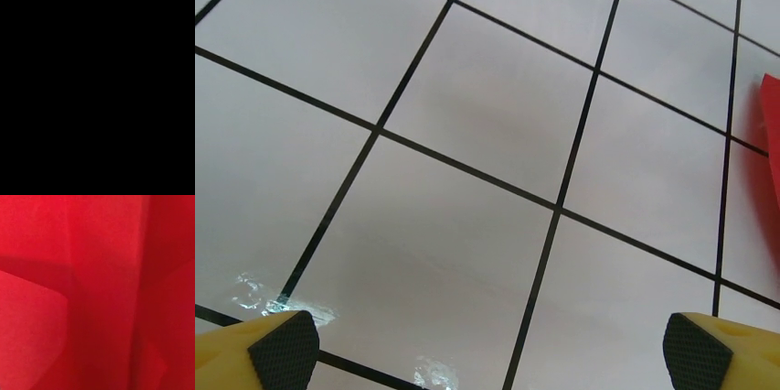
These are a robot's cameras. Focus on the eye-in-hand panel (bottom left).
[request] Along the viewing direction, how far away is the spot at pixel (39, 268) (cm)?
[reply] 10.0cm
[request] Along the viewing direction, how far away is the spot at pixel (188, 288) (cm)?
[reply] 10.1cm
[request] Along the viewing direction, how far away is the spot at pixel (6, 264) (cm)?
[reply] 10.0cm
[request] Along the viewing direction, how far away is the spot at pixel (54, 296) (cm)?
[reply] 9.8cm
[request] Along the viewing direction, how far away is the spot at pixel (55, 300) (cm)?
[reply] 9.8cm
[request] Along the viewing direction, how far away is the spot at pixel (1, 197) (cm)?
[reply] 10.4cm
